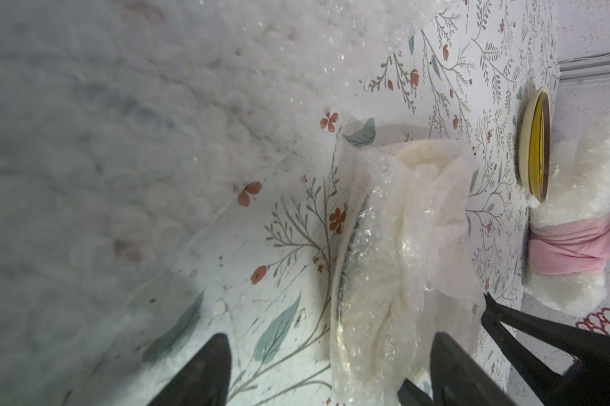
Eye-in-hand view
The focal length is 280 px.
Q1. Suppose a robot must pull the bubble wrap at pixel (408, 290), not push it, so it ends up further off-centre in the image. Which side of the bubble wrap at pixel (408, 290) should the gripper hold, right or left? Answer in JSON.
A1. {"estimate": "right"}

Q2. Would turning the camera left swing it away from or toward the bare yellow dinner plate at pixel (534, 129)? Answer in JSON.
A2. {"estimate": "away from"}

